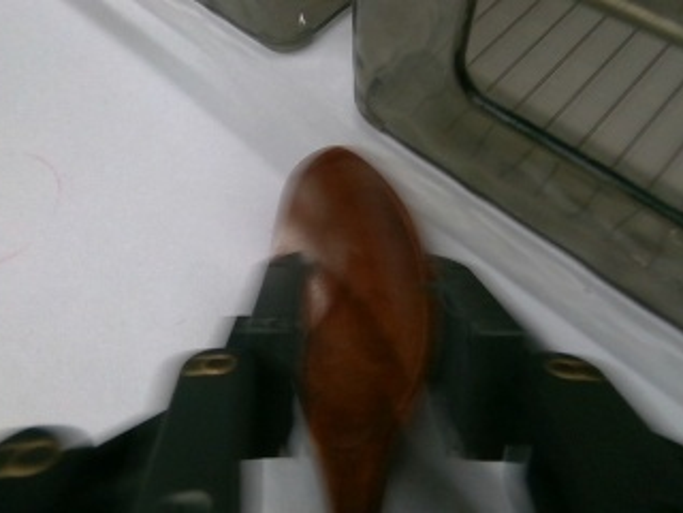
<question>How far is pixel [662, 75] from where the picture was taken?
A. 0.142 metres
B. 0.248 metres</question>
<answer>A.</answer>
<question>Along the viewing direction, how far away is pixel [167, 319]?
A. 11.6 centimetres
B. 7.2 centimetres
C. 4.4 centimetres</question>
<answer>A.</answer>
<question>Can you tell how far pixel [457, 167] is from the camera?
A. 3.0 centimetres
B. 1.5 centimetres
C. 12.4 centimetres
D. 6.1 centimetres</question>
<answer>C.</answer>
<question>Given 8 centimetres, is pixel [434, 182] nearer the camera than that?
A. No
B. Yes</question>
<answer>A.</answer>
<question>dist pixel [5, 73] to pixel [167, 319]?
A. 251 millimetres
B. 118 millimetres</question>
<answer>B.</answer>
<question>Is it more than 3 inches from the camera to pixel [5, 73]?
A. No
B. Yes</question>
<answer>B.</answer>
